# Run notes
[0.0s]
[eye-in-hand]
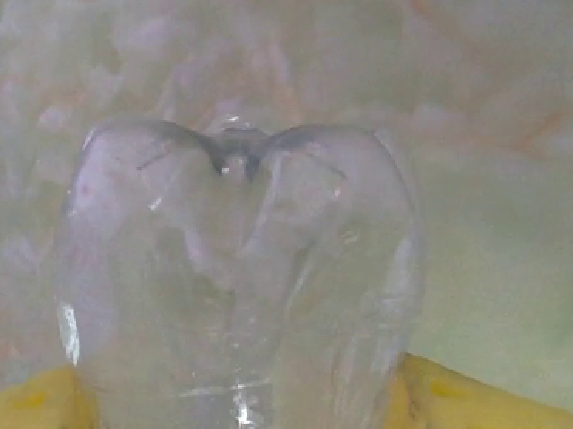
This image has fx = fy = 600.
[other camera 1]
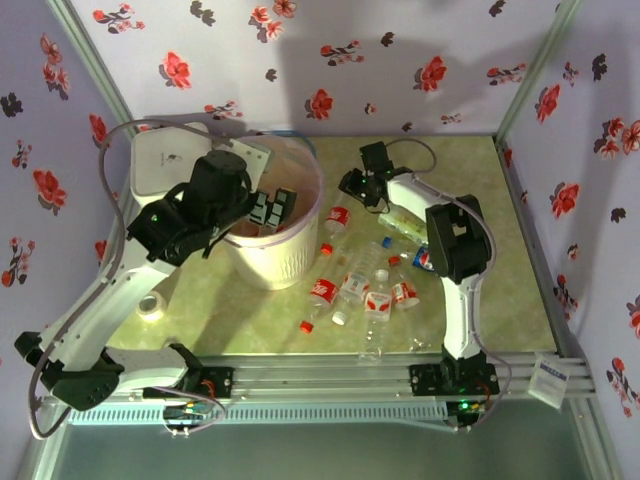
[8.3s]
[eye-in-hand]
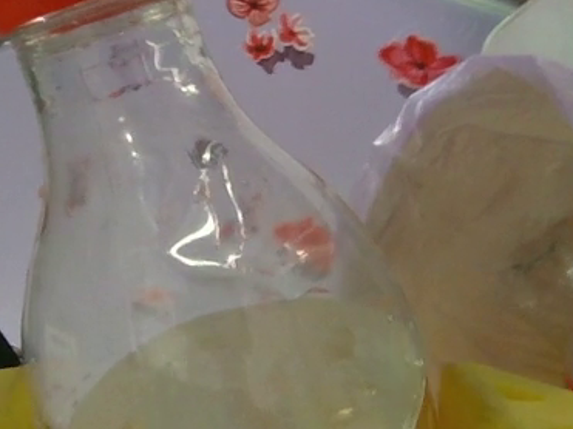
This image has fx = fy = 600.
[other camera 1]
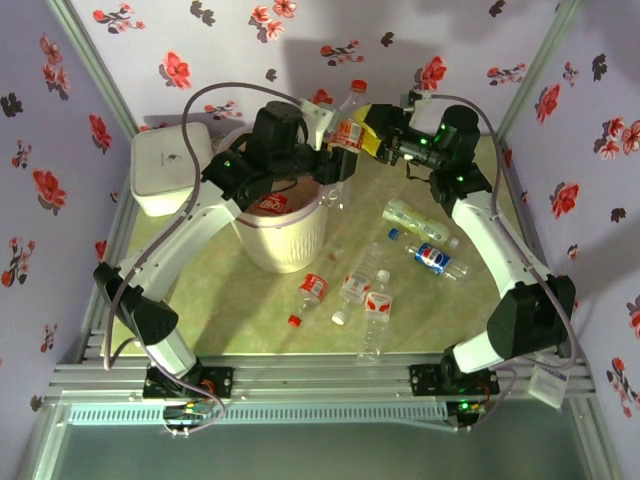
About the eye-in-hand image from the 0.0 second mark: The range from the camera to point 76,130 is 169 millimetres.
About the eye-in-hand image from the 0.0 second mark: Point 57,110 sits 171 millimetres from the camera.
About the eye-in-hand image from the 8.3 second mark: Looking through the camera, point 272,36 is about 780 millimetres away.
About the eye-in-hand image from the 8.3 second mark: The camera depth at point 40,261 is 89 millimetres.
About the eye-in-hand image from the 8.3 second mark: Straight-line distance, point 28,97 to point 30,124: 33 millimetres.
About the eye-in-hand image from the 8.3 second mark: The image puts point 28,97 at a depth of 724 millimetres.
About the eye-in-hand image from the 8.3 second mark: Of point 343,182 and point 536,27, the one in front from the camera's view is point 536,27.
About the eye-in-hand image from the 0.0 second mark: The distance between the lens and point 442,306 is 130 millimetres.
